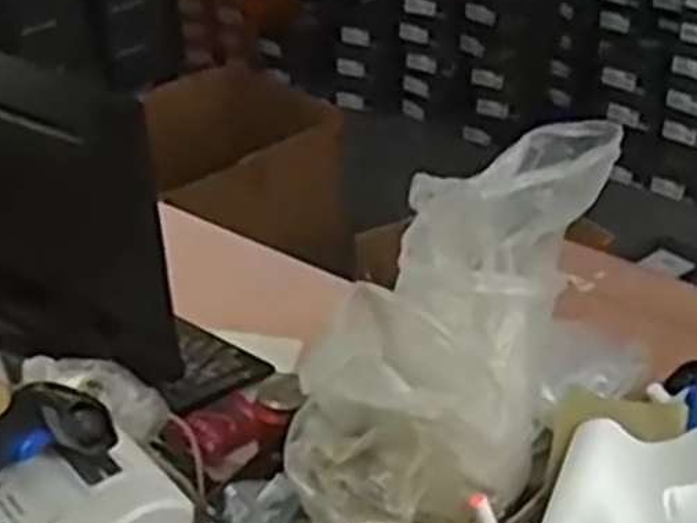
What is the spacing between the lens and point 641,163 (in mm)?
2824

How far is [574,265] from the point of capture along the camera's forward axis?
1338 millimetres

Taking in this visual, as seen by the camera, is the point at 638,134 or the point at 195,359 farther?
the point at 638,134

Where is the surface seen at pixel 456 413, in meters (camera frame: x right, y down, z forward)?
(0.079, 0.112, 0.763)

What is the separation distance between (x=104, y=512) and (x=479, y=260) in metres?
0.35

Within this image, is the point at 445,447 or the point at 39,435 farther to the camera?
the point at 39,435

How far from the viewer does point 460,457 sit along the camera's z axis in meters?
0.78

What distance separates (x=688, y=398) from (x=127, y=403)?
1.736 feet

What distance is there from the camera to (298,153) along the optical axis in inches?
85.39

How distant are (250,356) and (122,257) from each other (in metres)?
0.18

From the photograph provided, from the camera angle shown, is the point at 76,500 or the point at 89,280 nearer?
the point at 76,500

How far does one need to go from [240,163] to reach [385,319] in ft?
4.13

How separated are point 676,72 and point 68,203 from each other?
200.9cm

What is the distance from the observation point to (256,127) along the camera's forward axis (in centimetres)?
208.5

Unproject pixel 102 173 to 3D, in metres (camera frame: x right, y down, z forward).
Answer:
(-0.247, -0.088, 1.103)

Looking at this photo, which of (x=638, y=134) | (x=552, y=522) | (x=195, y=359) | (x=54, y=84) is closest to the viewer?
(x=552, y=522)

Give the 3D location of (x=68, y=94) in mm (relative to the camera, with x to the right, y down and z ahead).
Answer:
(-257, -153, 1015)

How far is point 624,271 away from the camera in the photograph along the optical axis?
131.7 centimetres

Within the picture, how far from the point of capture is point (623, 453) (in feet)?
2.81

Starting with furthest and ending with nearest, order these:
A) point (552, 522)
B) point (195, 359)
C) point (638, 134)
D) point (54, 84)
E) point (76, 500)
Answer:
point (638, 134) → point (195, 359) → point (54, 84) → point (76, 500) → point (552, 522)

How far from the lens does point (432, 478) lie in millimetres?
779

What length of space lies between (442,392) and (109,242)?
0.53 m

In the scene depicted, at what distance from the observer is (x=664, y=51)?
2759 millimetres
